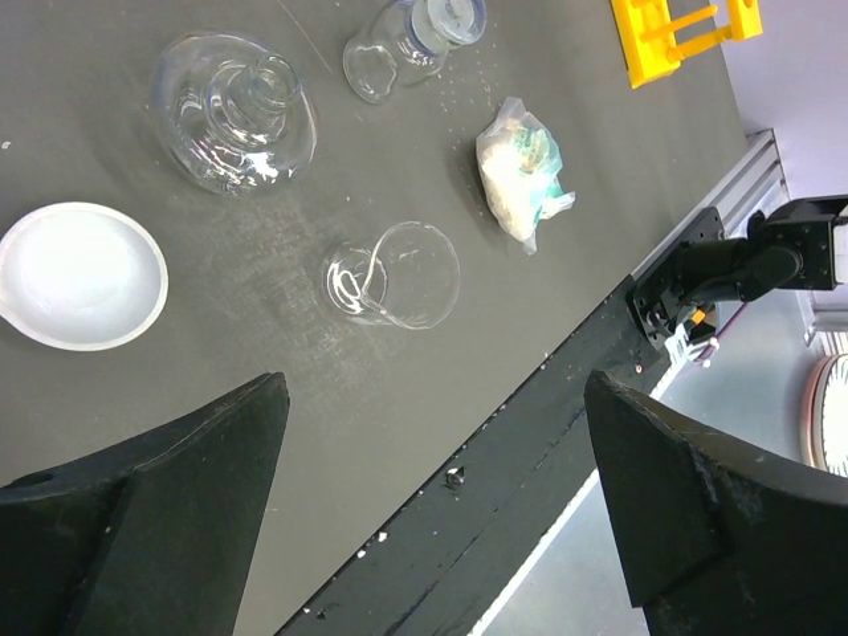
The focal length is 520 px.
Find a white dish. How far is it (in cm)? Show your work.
Pixel: (84, 272)
Edges: (84, 203), (84, 350)
Apparent size = 350 - 203 = 147 px
Real size: about 6.5 cm
Depth = focal length * real size / apparent size = 520 * 6.5 / 147 = 23.0 cm
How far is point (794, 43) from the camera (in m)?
0.622
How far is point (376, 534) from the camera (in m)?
0.338
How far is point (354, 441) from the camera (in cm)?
32.9
